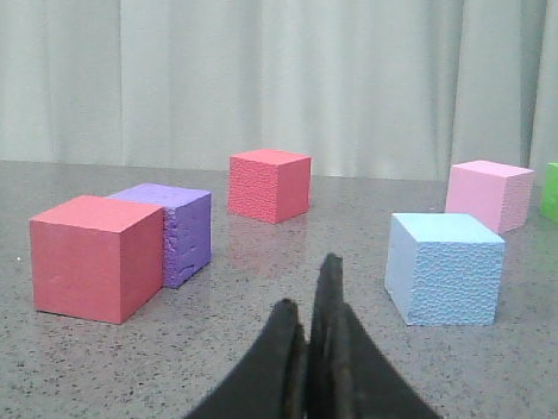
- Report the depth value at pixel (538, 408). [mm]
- 295 mm
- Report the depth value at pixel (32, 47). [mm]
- 765 mm
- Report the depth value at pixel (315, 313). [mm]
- 122 mm
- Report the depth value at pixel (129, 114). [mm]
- 776 mm
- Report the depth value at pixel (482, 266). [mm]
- 370 mm
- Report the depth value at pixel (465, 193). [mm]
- 590 mm
